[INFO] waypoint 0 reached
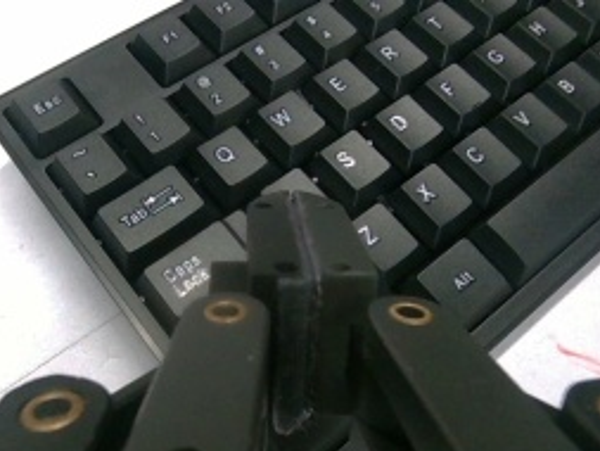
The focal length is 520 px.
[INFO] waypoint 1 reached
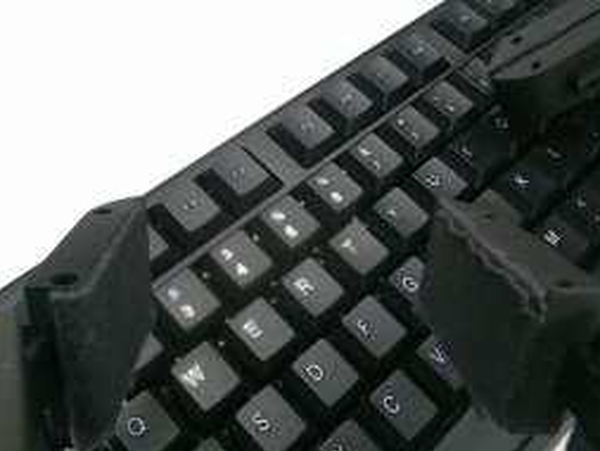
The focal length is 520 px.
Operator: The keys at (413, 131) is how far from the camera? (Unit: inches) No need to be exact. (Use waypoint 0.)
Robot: 5 inches
